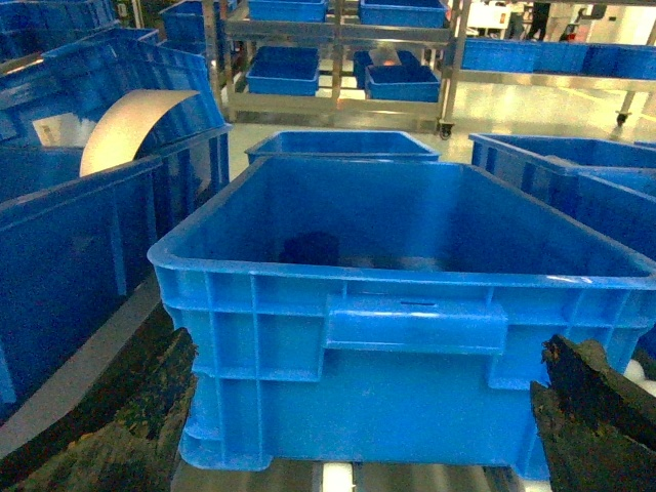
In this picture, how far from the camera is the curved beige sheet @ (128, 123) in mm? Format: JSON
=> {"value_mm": 556}
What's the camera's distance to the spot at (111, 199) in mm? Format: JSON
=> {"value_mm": 474}
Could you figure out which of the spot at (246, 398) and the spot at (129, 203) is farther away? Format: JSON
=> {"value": "spot at (129, 203)"}
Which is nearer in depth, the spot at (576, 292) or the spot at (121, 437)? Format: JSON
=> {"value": "spot at (121, 437)"}
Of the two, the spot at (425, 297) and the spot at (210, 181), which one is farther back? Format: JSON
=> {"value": "spot at (210, 181)"}
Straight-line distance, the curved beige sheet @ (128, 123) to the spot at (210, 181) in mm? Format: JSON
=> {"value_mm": 372}
